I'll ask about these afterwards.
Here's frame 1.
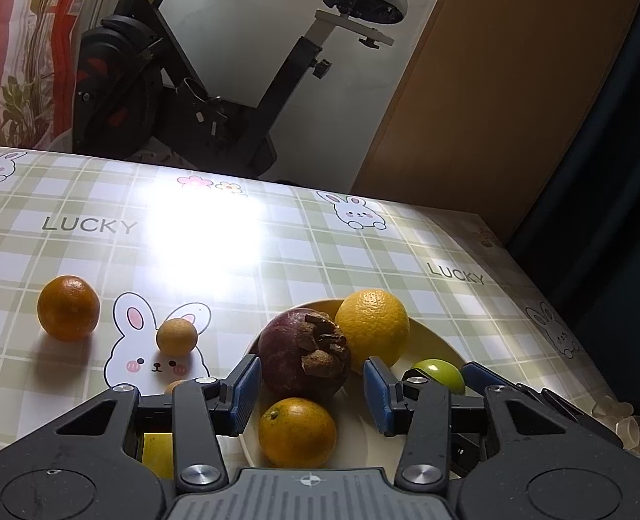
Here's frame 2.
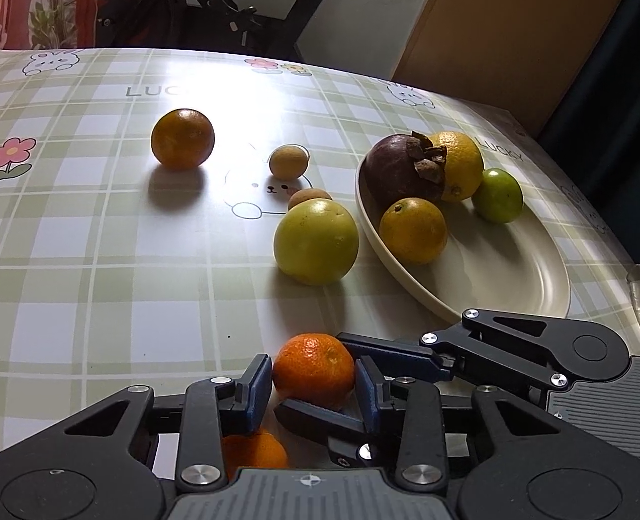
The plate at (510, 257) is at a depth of 0.285 m.
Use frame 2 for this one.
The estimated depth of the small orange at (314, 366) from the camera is 0.143 m.
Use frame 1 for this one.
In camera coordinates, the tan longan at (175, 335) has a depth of 0.223 m.
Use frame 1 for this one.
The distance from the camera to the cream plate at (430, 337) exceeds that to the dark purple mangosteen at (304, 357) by 0.088 m.
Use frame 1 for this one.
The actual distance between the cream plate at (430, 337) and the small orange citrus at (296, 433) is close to 0.154 m.
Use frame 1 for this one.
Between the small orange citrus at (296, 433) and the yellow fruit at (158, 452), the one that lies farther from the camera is the small orange citrus.
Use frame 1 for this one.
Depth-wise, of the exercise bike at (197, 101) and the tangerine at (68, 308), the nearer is the tangerine.
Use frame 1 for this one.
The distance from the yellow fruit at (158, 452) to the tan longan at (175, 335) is 0.089 m.
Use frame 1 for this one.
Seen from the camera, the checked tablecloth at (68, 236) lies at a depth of 0.274 m.
